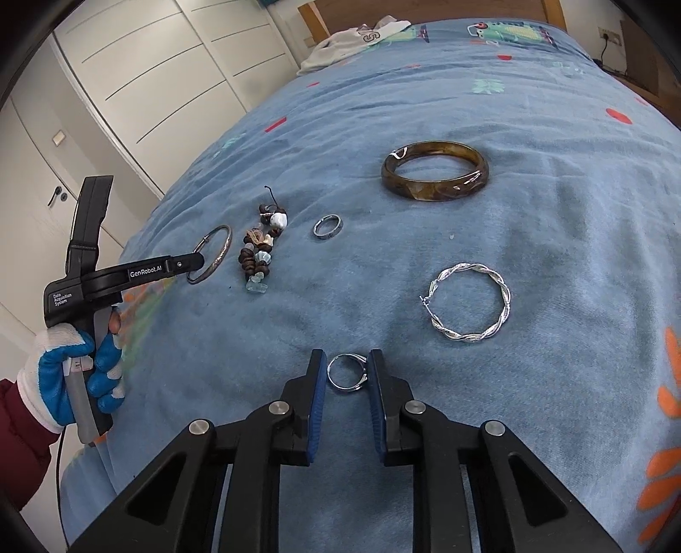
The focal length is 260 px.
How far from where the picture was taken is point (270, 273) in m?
0.17

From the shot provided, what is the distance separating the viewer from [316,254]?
0.537 ft

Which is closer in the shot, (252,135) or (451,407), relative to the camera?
(451,407)

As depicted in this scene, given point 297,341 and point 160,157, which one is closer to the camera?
point 297,341

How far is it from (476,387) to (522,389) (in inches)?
0.75

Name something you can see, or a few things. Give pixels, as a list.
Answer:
- brown bangle (433, 169)
- twisted silver hoop (468, 304)
- small silver ring (346, 374)

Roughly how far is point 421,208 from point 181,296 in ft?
0.72

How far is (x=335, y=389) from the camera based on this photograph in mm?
113

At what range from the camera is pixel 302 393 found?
0.09m

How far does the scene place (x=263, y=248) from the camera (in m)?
0.19

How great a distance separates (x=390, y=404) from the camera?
8.1 cm

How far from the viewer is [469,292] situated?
0.359 feet

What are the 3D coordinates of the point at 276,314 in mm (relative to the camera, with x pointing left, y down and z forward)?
(42, 14, 153)

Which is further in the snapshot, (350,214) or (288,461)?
(350,214)

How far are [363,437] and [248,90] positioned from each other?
1725mm

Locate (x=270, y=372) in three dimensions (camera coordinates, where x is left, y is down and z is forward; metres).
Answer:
(0.041, 0.044, 0.132)

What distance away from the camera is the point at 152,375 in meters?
0.18

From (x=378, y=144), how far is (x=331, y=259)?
128 mm
